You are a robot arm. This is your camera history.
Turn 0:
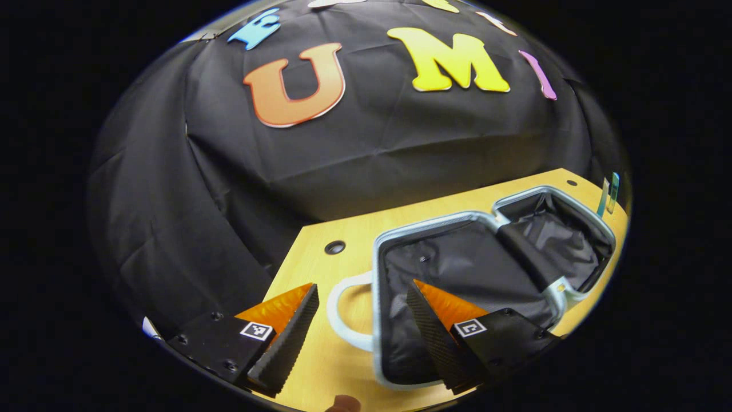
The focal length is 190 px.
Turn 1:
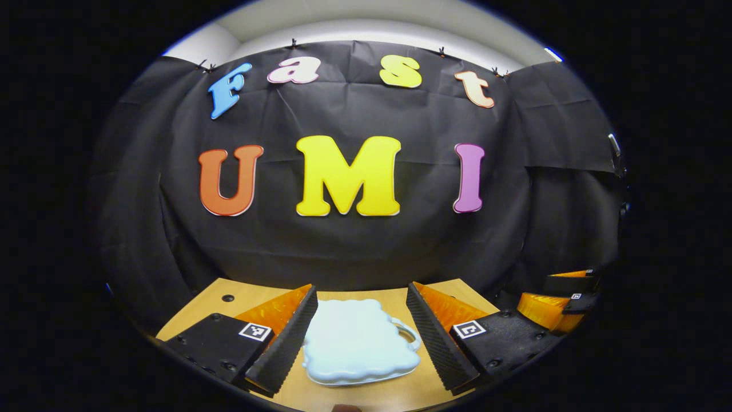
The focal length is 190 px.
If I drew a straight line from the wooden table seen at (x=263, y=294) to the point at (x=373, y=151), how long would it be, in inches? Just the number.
27.1
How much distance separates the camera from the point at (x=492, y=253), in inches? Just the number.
25.8
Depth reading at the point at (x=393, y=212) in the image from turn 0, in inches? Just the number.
18.9
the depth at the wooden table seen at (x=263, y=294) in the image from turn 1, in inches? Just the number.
20.3
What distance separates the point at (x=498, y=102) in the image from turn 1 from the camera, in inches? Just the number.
21.4
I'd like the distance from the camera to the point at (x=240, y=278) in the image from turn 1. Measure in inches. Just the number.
21.9
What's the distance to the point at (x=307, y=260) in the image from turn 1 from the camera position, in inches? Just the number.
22.5
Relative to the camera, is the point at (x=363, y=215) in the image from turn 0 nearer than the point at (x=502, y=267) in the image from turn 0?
No.
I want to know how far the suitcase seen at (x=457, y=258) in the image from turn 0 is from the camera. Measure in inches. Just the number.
9.4
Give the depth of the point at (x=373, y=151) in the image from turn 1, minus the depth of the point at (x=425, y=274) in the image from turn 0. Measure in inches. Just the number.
12.6
